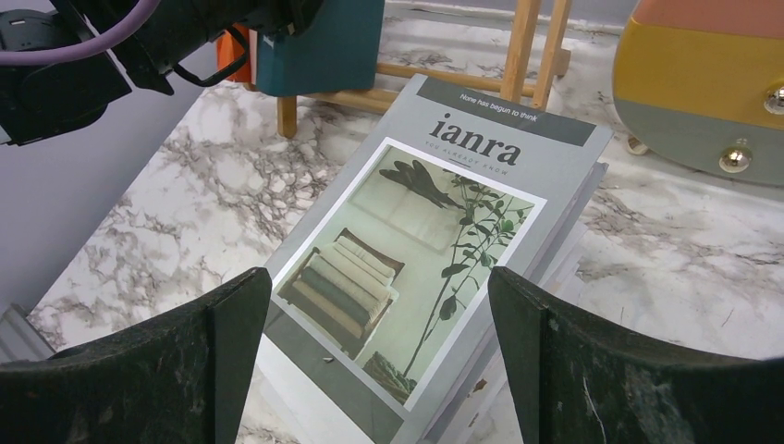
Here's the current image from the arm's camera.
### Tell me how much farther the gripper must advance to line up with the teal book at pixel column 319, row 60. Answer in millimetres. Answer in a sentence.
Along the gripper's pointing direction, the teal book at pixel column 319, row 60 lies ahead of the fingertips by 341 mm.

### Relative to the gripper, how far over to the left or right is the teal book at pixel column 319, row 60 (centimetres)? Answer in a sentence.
The left-right offset of the teal book at pixel column 319, row 60 with respect to the end effector is 7.3 cm left.

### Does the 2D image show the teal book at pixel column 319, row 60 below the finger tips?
No.

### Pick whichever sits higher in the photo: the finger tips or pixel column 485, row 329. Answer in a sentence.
The finger tips are higher in the photo.

